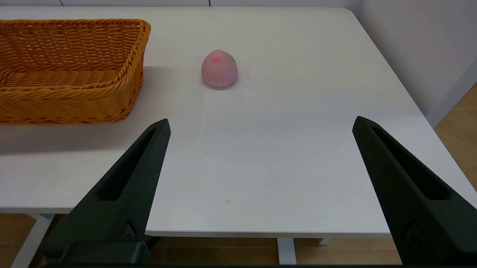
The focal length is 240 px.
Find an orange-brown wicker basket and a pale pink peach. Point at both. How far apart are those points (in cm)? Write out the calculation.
Orange-brown wicker basket: at (66, 70), depth: about 44.1 cm
Pale pink peach: at (220, 69), depth: about 38.2 cm
Offset across the image: about 28.8 cm
Depth offset = 44.1 - 38.2 = 5.9 cm
Total distance = sqrt(offset across the image^2 + depth offset^2) = sqrt(28.8^2 + 5.9^2) = 29.4 cm
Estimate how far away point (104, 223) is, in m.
0.067
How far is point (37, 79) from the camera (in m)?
0.427
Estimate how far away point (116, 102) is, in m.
0.327
